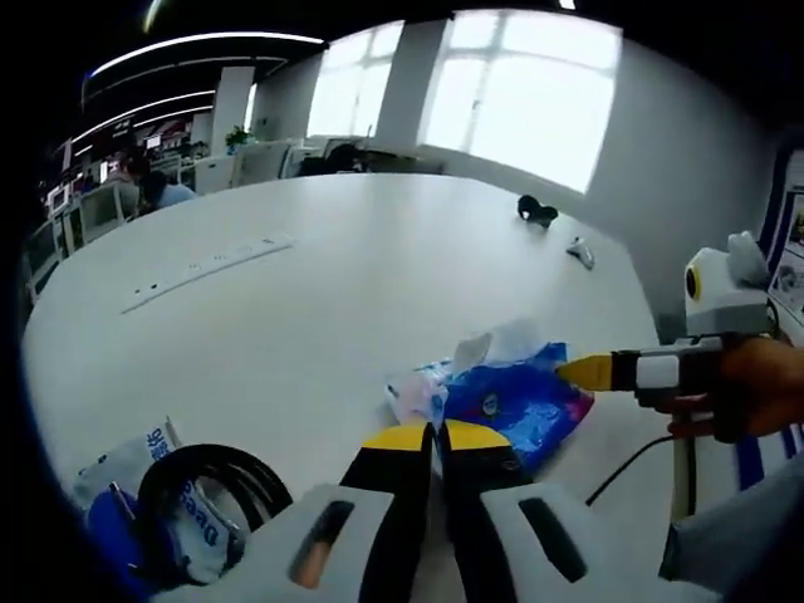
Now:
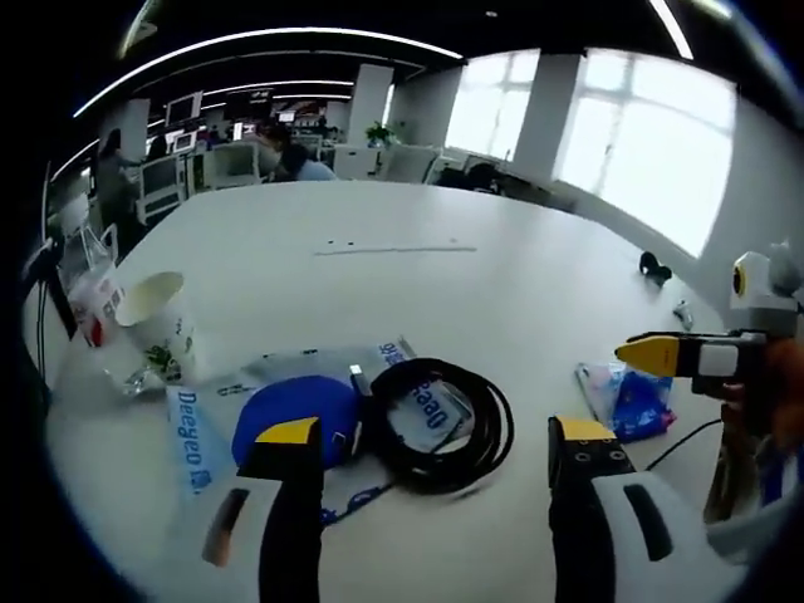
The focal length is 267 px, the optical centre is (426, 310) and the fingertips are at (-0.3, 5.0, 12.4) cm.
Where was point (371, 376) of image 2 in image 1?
[136, 487]
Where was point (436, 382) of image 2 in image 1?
[195, 483]
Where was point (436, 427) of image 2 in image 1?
[214, 544]
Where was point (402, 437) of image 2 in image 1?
[189, 558]
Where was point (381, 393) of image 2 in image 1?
[148, 510]
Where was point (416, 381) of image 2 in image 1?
[179, 483]
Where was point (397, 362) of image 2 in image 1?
[158, 459]
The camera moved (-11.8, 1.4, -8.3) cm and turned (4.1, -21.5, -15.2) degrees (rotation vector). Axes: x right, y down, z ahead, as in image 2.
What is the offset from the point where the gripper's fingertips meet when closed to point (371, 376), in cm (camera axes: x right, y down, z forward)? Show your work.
Match in image 1: (136, 487)
Lens distortion: too large to triangulate
Depth ~ 20.4 cm
Right of the camera ~ -4.4 cm
Down from the camera ~ 5.2 cm
Offset = (right, down, depth) - fingertips = (-4.4, 5.2, 20.4) - (-0.3, 5.0, 12.4) = (-4.1, 0.2, 8.0) cm
Is that point where the fingertips would close? no
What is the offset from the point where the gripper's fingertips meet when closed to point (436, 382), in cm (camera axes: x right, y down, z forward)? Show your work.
Match in image 1: (195, 483)
Lens distortion: too large to triangulate
Depth ~ 20.0 cm
Right of the camera ~ 0.7 cm
Down from the camera ~ 5.6 cm
Offset = (right, down, depth) - fingertips = (0.7, 5.6, 20.0) - (-0.3, 5.0, 12.4) = (1.0, 0.6, 7.6) cm
Is that point where the fingertips would close? no
